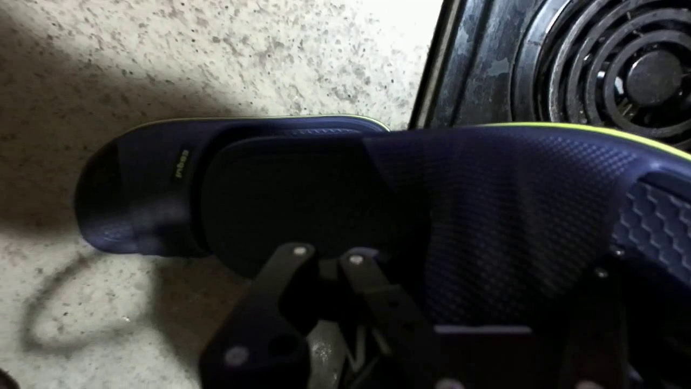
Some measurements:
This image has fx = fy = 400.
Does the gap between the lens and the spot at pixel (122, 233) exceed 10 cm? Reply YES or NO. YES
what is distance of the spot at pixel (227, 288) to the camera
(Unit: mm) 390 mm, roughly.
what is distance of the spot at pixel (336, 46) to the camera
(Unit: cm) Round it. The camera is 32 cm from the spot at pixel (336, 46).
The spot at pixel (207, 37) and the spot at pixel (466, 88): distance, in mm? ~210 mm
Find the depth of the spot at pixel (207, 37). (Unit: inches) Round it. That's 13 in.
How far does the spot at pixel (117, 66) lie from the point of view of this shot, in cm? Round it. Estimated at 33 cm.
